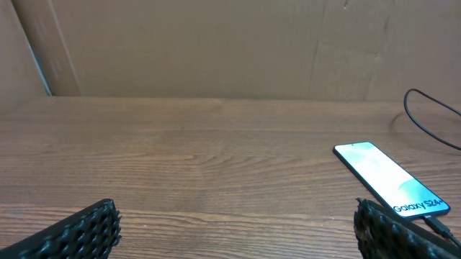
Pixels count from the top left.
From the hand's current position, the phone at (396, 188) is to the right.
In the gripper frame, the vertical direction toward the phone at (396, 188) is down.
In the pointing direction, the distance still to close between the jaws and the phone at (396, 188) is 185 millimetres.
